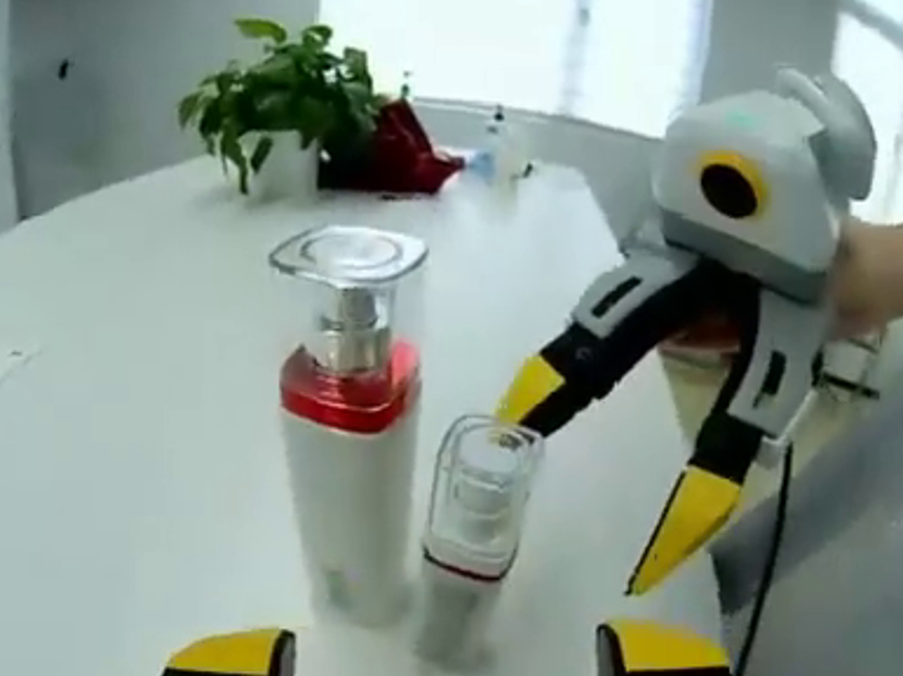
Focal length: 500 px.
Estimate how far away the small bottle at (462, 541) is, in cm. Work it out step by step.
Physical span ≈ 2.8 cm
Edges: (425, 532), (513, 555)
Apparent span = sqrt((513 - 425)^2 + (555 - 532)^2) = 91 px
Distance from the camera = focal length * physical span / apparent span = 500 * 2.8 / 91 = 15.4 cm
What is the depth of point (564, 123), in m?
1.939
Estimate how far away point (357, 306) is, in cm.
13.0
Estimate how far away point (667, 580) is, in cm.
24.8
